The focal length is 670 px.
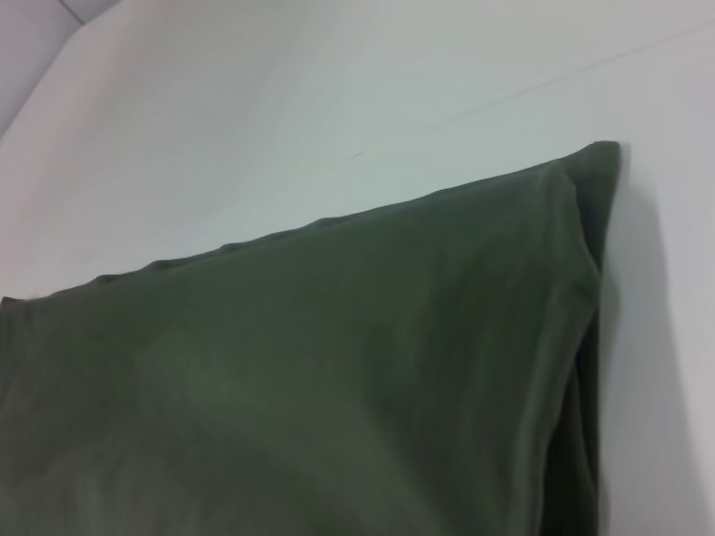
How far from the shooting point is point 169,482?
1.175 feet

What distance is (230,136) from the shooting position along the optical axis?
1.879 ft

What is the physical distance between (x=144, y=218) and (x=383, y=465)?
1.208 feet

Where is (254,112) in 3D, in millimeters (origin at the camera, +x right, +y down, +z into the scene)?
(-93, -134, 574)

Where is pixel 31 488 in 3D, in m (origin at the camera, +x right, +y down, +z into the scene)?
(-0.207, 0.136, 0.427)

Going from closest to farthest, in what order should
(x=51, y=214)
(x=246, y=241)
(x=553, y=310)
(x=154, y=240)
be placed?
(x=553, y=310)
(x=246, y=241)
(x=154, y=240)
(x=51, y=214)

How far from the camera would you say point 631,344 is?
0.854ft

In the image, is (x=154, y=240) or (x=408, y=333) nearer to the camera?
(x=408, y=333)

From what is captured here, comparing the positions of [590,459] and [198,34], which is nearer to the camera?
[590,459]

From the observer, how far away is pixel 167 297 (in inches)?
18.62

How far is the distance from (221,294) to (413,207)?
0.143 m

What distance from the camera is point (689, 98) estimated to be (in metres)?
0.316

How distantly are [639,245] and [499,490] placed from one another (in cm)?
11.7

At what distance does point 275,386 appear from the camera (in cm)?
35.4

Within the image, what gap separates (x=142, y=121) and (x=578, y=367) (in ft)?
1.921

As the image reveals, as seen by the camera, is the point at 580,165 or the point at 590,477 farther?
the point at 580,165

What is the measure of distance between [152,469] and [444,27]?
34.5 cm

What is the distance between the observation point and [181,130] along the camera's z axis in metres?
0.642

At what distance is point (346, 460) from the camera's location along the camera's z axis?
29.9cm

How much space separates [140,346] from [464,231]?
240mm

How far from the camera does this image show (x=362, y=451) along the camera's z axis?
0.973 ft

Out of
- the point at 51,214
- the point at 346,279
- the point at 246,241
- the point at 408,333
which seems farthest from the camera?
the point at 51,214

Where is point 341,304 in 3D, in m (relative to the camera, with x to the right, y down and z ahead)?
(-0.012, 0.018, 0.361)
